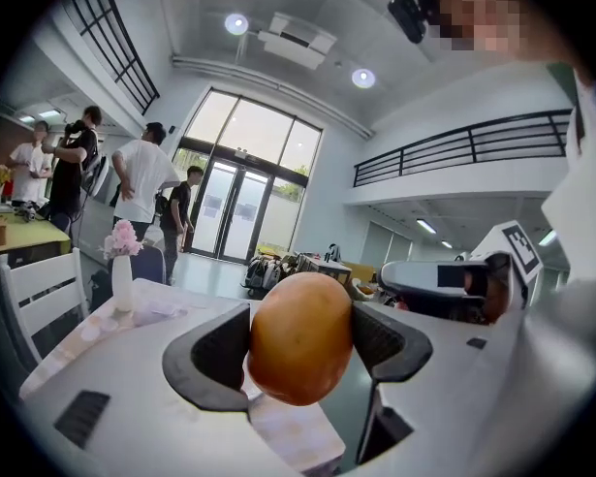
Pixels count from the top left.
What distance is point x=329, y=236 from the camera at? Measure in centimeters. 388
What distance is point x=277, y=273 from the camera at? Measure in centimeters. 222
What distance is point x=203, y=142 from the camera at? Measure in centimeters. 270
